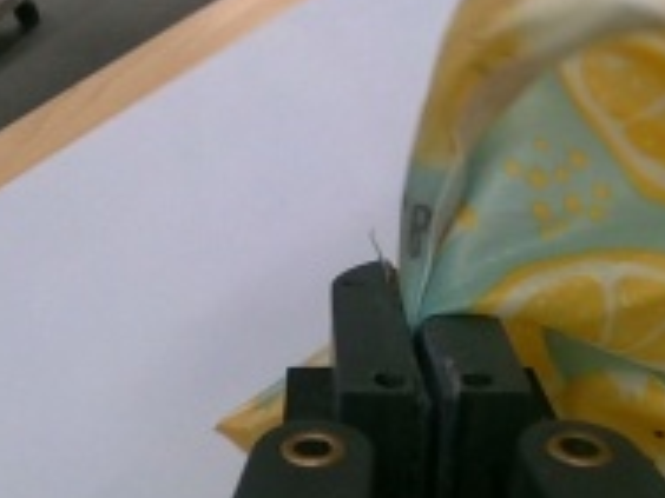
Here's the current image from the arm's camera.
From the look of it, point (390, 75) is 34.4cm from the camera.
From the viewpoint, point (405, 37) is farther than point (489, 347) by approximately 27.0cm.
Point (111, 30) has a depth from the camera of 165.5cm.
